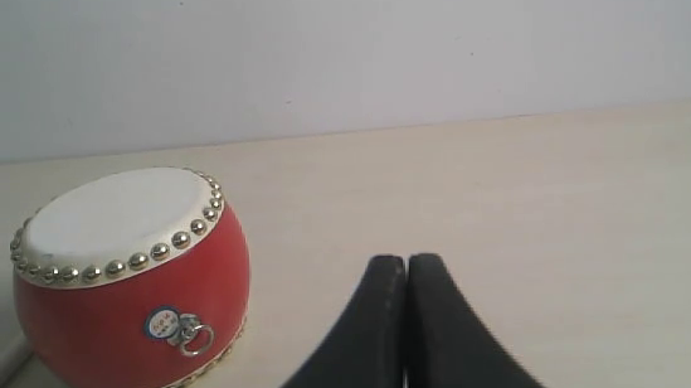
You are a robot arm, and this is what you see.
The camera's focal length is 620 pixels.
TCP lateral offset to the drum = 0.145 m left
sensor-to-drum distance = 0.340 m
